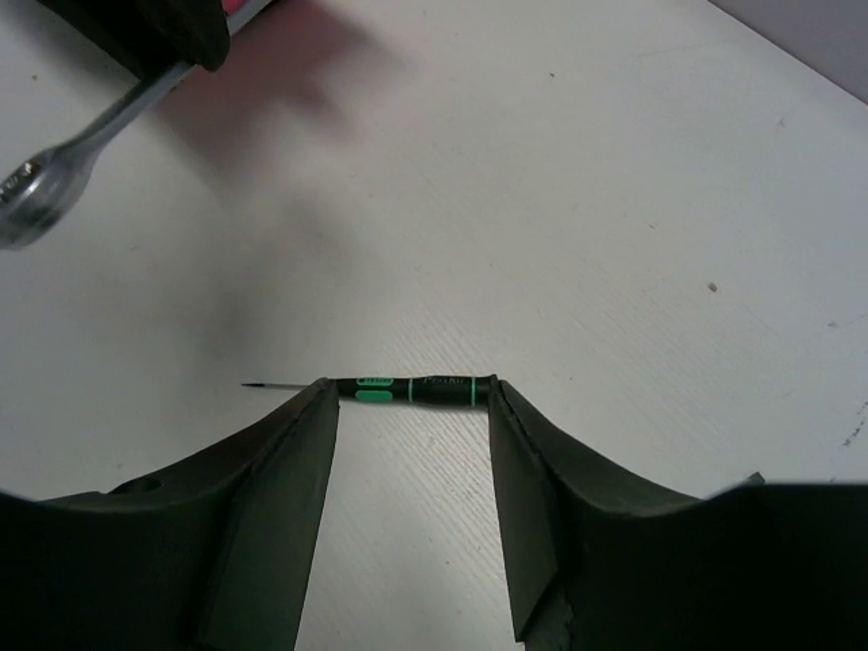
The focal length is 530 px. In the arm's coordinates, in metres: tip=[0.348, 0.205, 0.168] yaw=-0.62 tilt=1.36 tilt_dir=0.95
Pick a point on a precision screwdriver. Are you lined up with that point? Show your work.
Precision screwdriver: pixel (431, 389)
Where the gripper would land if lowered straight down: (419, 493)
Error right in the picture ~ 0.006 m
Error up in the picture ~ 0.053 m
Picture right, in the arm's axes = (cos(yaw), sin(yaw)) = (cos(-0.62), sin(-0.62)) = (0.814, -0.581)
Picture up, in the arm's axes = (-sin(yaw), cos(yaw)) = (0.581, 0.814)
Move = error right * picture right + error up * picture up = 0.006 * (0.814, -0.581) + 0.053 * (0.581, 0.814) = (0.036, 0.040) m
Goal = tip + move = (0.348, 0.205) + (0.036, 0.040) = (0.384, 0.245) m
Distance to move = sqrt(0.036**2 + 0.040**2) = 0.054 m
Lined up (within 0.02 m)? 0.054 >= 0.02, so no
